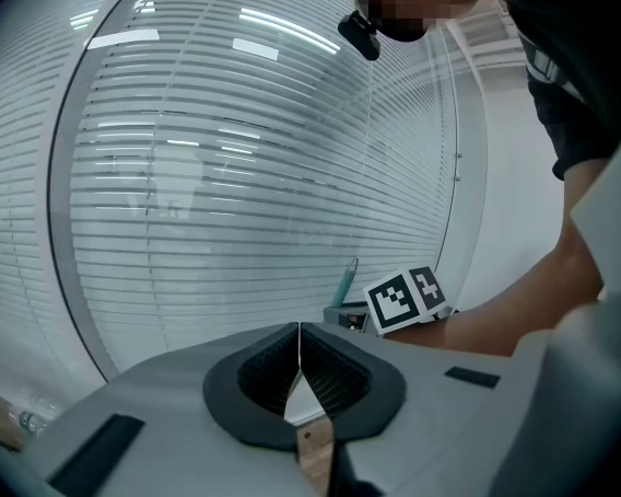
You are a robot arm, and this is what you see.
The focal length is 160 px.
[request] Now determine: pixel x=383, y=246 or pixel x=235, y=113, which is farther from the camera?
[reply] It would be pixel x=383, y=246.
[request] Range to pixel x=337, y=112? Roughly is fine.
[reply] The depth is 265 mm.
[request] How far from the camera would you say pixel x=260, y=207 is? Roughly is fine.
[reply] Estimated at 261 mm.
